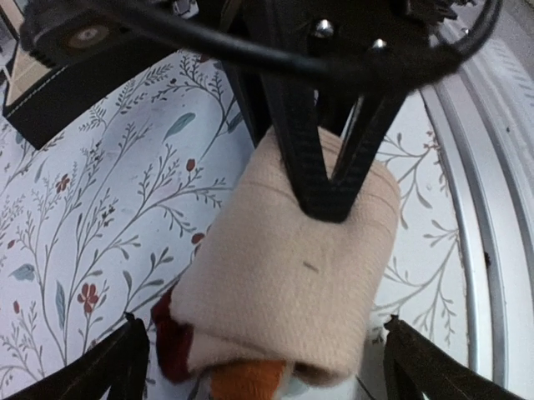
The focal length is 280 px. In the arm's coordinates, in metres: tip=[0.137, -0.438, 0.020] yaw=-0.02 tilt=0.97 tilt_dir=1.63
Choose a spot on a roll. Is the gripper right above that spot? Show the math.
Roll: pixel (284, 283)
Spot straight below the gripper: (265, 339)
Gap right in the picture ~ 0.009 m
Gap up in the picture ~ 0.013 m
Picture right, in the arm's axes = (cos(yaw), sin(yaw)) = (cos(-0.02), sin(-0.02)) = (1.000, -0.020)
Picture up, in the arm's axes = (-sin(yaw), cos(yaw)) = (0.020, 1.000)
Move = gap right * picture right + gap up * picture up = 0.009 * (1.000, -0.020) + 0.013 * (0.020, 1.000) = (0.009, 0.013) m
Target = tip + move = (0.137, -0.438) + (0.009, 0.013) = (0.146, -0.425) m
Distance to move = sqrt(0.009**2 + 0.013**2) = 0.016 m
Lined up (within 0.02 m)? 0.016 < 0.02, so yes
